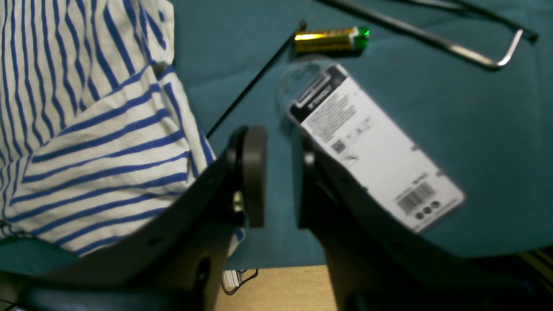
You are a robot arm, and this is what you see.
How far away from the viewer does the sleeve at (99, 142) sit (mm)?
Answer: 204 mm
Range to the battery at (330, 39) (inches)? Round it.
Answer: 6 in
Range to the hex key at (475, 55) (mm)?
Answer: 156 mm
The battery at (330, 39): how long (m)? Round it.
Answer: 0.05 m
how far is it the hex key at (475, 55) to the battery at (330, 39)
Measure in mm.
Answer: 97 mm
